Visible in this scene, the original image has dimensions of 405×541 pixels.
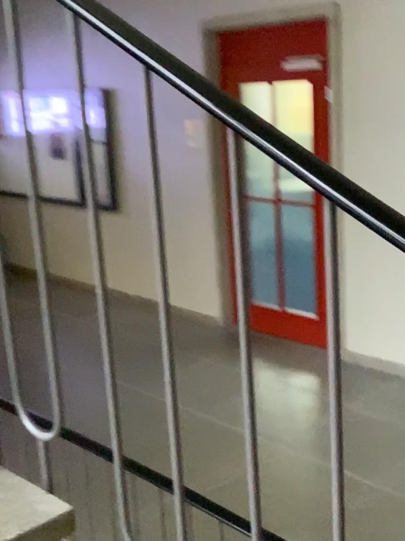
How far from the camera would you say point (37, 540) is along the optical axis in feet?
4.45

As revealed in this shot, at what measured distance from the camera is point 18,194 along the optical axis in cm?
138

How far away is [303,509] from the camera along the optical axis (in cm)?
402

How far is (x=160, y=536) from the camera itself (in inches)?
109

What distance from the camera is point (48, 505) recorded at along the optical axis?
4.52 feet
